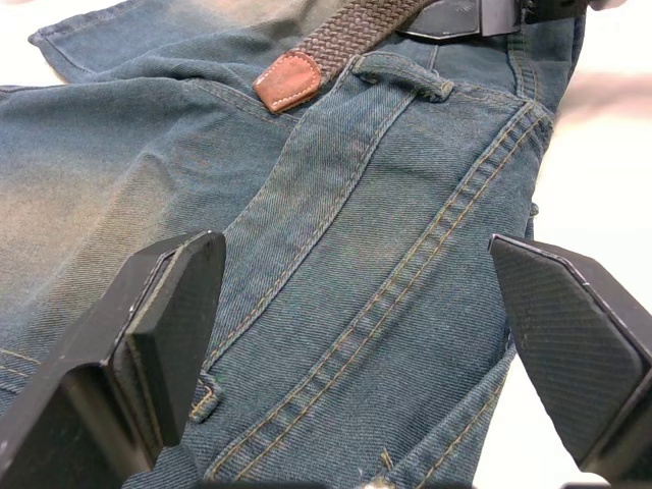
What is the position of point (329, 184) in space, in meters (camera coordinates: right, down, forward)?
(0.002, -0.032, 0.223)

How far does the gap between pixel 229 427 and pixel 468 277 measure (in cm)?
12.0

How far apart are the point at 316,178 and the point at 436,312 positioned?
0.325 feet

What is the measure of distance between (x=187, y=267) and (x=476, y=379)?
0.423ft

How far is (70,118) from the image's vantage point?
27.5 cm

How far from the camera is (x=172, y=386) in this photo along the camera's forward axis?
70mm

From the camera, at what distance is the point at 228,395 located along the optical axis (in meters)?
0.166

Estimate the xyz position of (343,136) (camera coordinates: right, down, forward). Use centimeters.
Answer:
(1.0, -6.2, 23.1)

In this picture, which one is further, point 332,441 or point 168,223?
point 168,223

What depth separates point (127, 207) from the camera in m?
0.244

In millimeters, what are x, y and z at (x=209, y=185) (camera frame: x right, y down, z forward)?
(-71, -35, 244)

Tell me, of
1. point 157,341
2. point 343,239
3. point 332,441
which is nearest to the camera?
point 157,341

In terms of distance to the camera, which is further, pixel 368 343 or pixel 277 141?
pixel 277 141

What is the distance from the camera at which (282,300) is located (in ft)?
0.628

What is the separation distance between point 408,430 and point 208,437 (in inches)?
3.06

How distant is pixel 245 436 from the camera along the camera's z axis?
0.510 ft

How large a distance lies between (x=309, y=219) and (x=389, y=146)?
62 millimetres

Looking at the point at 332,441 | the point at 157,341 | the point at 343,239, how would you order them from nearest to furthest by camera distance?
the point at 157,341 → the point at 332,441 → the point at 343,239

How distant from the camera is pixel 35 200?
265mm

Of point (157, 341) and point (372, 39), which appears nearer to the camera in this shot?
point (157, 341)

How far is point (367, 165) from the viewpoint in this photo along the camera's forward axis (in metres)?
0.224

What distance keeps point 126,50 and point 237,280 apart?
0.231 m

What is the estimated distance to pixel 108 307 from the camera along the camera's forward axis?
0.066 metres
